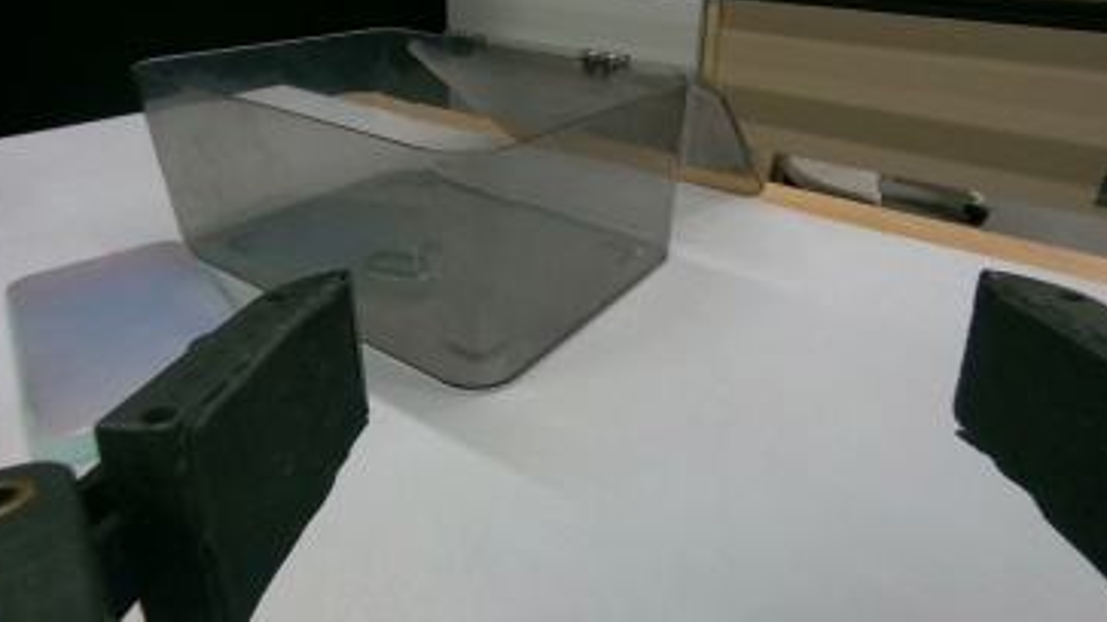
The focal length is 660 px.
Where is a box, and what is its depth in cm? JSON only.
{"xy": [410, 196], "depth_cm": 22.4}
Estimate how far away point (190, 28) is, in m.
1.11
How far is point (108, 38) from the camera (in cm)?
100.8
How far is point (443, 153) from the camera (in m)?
0.21
